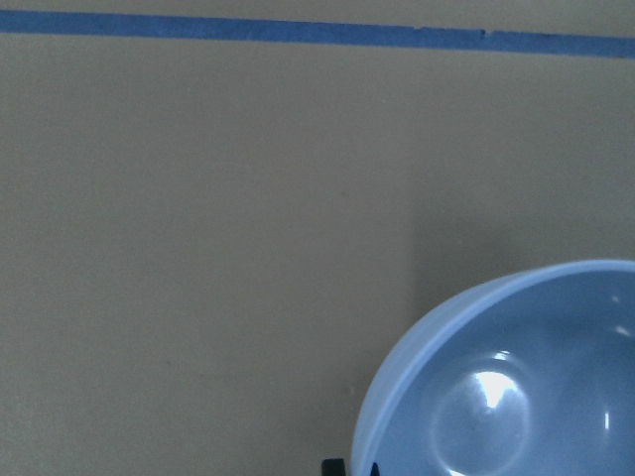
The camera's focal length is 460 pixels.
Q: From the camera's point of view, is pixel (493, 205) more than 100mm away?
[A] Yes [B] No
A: [A] Yes
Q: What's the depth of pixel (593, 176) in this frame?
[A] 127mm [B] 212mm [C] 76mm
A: [B] 212mm
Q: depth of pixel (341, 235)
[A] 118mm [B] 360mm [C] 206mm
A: [C] 206mm
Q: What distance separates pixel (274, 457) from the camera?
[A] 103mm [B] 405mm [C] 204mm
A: [C] 204mm
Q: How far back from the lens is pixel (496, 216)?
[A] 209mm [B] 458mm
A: [A] 209mm
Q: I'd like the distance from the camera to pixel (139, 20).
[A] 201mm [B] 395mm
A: [A] 201mm
